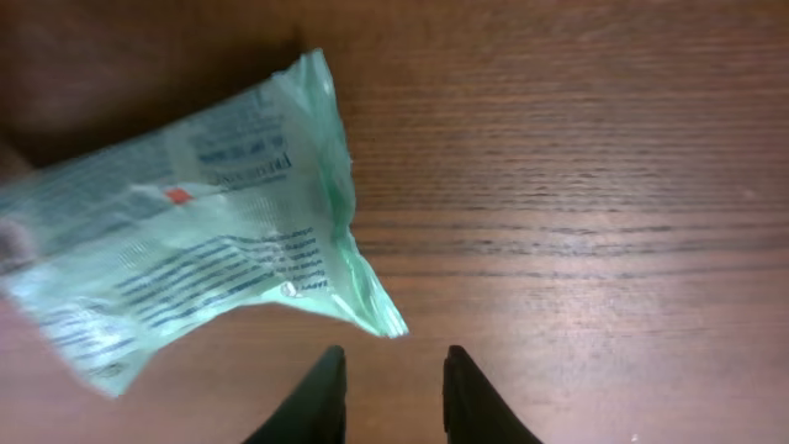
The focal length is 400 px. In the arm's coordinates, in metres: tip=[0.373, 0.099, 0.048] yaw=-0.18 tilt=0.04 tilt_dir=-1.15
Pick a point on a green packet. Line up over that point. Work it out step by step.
Green packet: at (197, 252)
Spot straight below the gripper: (388, 244)
Error right in the picture ~ -0.051 m
Error up in the picture ~ 0.018 m
Picture right, in the arm's axes = (cos(yaw), sin(yaw)) = (cos(-0.18), sin(-0.18)) = (0.984, -0.179)
Picture up, in the arm's axes = (-sin(yaw), cos(yaw)) = (0.179, 0.984)
Move = error right * picture right + error up * picture up = -0.051 * (0.984, -0.179) + 0.018 * (0.179, 0.984) = (-0.047, 0.027) m
Goal = tip + move = (0.373, 0.099) + (-0.047, 0.027) = (0.326, 0.126) m
Length of the move = sqrt((-0.047)**2 + 0.027**2) = 0.054 m
Lined up already (within 0.02 m)? 0.054 >= 0.02, so no
